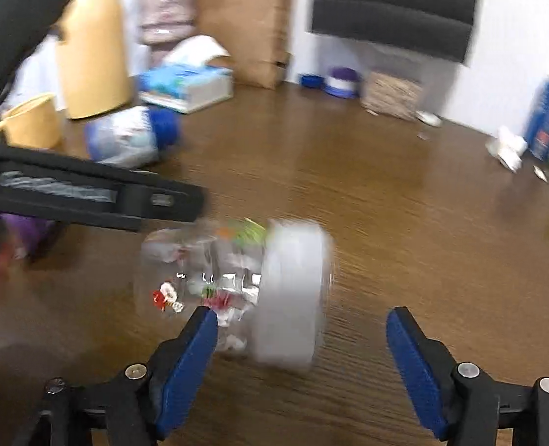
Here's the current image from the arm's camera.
| relative depth point column 122, row 256 wrt point column 197, row 262 | 2.9 inches |
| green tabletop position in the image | not found |
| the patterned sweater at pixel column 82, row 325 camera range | not visible |
| true distance point column 111, row 328 to the brown wooden tabletop at pixel column 405, row 216 | 10.0 inches |
| 3D dist point column 178, row 64 to point column 375, row 58 | 12.8 inches |
